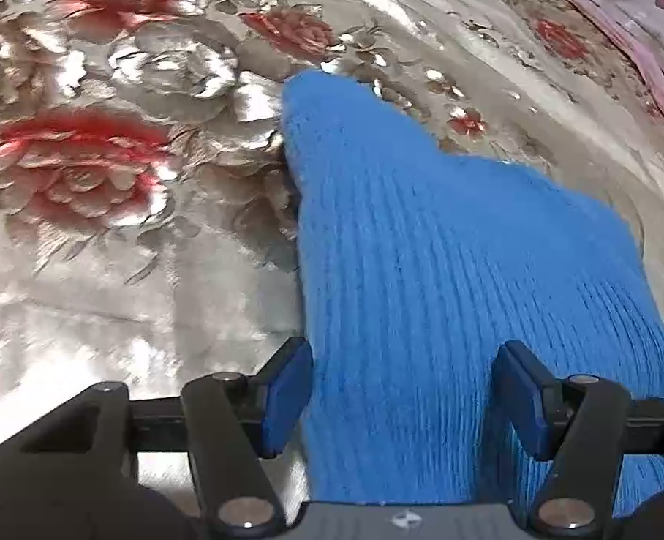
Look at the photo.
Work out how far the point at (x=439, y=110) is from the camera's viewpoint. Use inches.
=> About 15.2 in.
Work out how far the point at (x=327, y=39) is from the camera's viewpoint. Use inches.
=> About 15.2 in.
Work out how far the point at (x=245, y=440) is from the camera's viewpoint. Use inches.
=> About 3.3 in.
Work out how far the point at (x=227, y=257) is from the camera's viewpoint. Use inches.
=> About 8.8 in.
